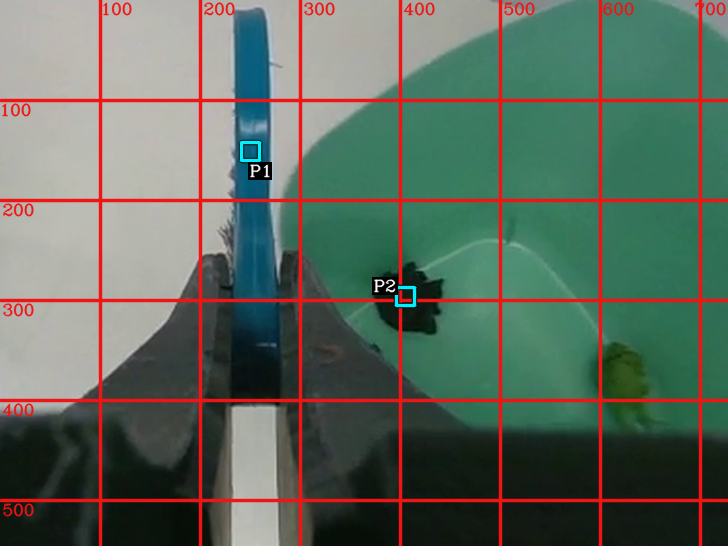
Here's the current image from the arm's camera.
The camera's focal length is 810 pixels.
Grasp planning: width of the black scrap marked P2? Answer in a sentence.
A grasp on the black scrap marked P2 requires a jaw opening of about 4 cm.

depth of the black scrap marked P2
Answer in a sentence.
The distance between the lens and the black scrap marked P2 is 52 cm.

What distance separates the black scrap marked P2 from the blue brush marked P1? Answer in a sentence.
From the black scrap marked P2 to the blue brush marked P1 it is 41 cm.

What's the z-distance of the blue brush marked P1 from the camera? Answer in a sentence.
The camera's distance to the blue brush marked P1 comes out to 13 cm.

